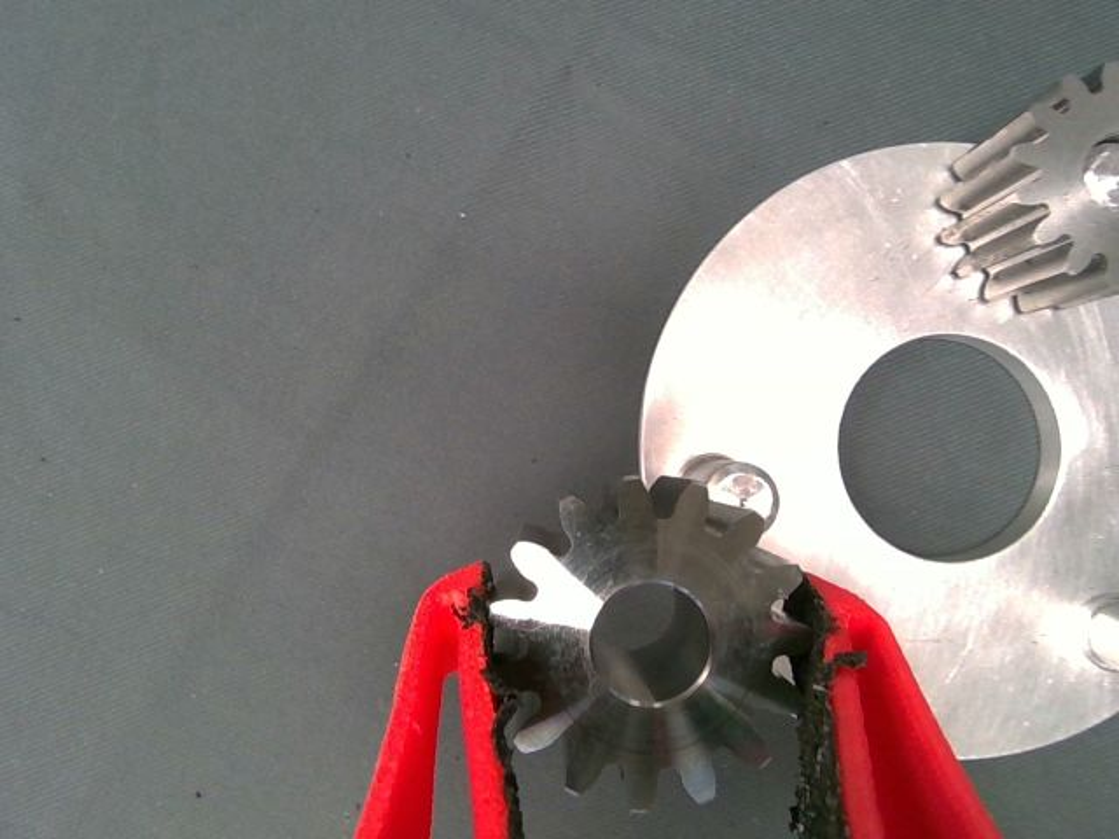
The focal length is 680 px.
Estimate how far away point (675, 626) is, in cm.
8.5
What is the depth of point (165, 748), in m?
0.148
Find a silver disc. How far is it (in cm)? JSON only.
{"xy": [833, 275], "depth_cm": 14.4}
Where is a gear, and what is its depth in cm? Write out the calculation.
Position in the image: (686, 624)
Edge pixels: (496, 664), (792, 622)
Span in pixels = √((792 - 496)² + (664 - 622)²) = 299 px
Actual span ≈ 3.7 cm
Distance from the camera = focal length · actual span / span in pixels = 680 · 3.7 / 299 = 8.4 cm
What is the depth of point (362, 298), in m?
0.151
